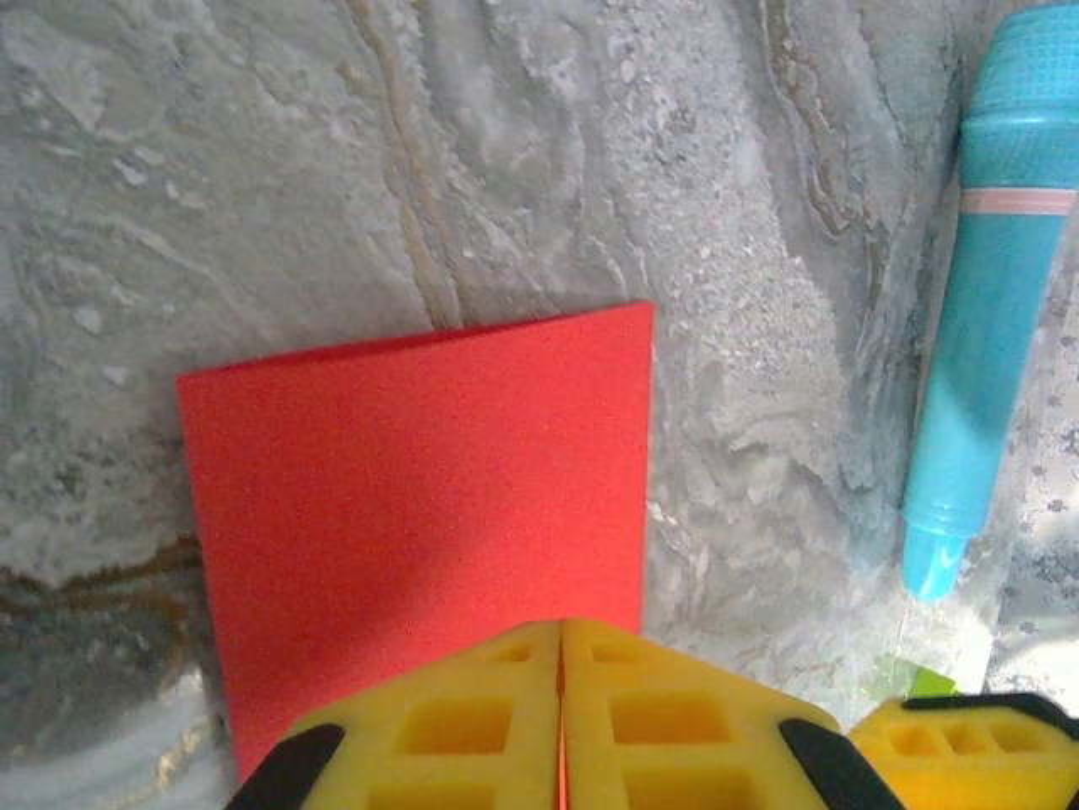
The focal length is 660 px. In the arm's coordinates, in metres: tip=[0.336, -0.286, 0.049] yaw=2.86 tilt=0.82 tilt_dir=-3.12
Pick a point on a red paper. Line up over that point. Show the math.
Red paper: at (410, 498)
Where the gripper would land: (427, 579)
Error right in the image: about -0.003 m
Error up in the image: about 0.016 m
Image right, in the arm's axes = (cos(yaw), sin(yaw)) = (cos(2.86), sin(2.86)) = (-0.961, 0.278)
Image up, in the arm's axes = (-sin(yaw), cos(yaw)) = (-0.278, -0.961)
Move = error right * image right + error up * image up = -0.003 * (-0.961, 0.278) + 0.016 * (-0.278, -0.961) = (-0.002, -0.016) m
Target = tip + move = (0.336, -0.286) + (-0.002, -0.016) = (0.334, -0.302) m
Length of the move = sqrt((-0.002)^2 + (-0.016)^2) = 0.016 m
Lined up already (within 0.02 m)? 0.016 < 0.02, so yes
